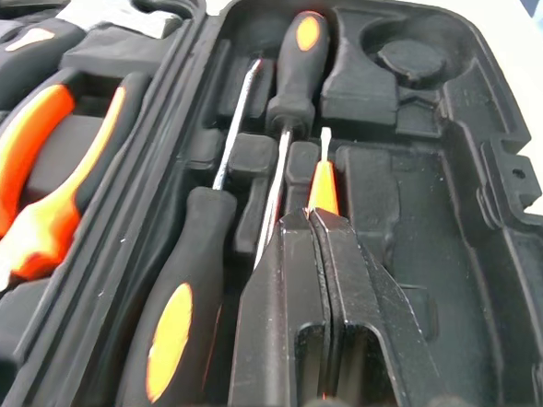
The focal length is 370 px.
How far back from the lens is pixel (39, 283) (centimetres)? 11.1 cm
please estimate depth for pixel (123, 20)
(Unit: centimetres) 20.4 cm
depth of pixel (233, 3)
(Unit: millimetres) 201 mm
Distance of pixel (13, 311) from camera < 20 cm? Yes
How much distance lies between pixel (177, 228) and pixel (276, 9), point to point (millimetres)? 152 mm
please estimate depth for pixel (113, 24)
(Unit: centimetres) 20.3 cm
